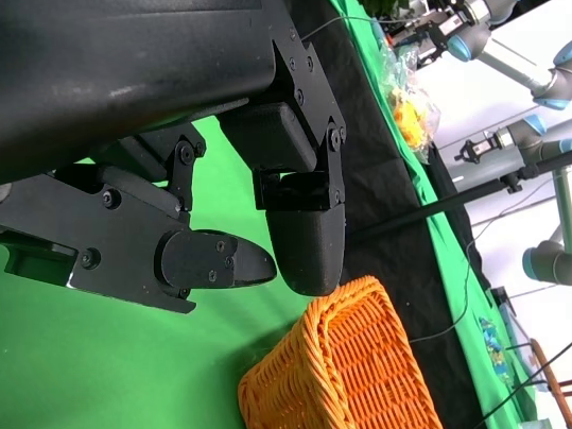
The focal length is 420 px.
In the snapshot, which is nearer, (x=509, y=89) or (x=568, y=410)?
(x=568, y=410)

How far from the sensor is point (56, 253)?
7.9 cm

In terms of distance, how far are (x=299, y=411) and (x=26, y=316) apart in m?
0.155

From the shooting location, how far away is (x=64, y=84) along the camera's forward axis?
1.96 inches

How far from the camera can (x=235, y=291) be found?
1.080 ft

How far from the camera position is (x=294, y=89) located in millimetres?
109

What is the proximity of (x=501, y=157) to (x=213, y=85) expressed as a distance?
167.2 centimetres

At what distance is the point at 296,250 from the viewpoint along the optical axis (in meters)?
0.138

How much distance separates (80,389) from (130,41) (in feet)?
0.630

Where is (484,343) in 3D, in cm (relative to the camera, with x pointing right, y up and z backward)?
(40.4, -26.2, -85.1)

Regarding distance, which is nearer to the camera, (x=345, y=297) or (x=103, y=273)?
(x=103, y=273)

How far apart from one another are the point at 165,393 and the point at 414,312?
684 millimetres

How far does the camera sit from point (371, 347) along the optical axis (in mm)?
389

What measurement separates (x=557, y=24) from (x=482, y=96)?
37.8 cm

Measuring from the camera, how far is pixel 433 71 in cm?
184.7

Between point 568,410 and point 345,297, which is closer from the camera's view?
point 345,297

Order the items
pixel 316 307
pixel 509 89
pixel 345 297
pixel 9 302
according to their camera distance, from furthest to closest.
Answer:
pixel 509 89, pixel 345 297, pixel 316 307, pixel 9 302

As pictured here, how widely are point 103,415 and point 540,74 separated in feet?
5.434

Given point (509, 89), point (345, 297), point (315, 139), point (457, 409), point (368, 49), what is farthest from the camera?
point (509, 89)

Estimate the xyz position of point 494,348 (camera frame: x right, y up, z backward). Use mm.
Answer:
(454, -292, -911)

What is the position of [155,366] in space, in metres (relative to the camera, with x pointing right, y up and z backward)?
(-0.074, -0.087, -0.238)

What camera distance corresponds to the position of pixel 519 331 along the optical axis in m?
1.546

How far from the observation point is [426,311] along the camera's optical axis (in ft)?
2.709
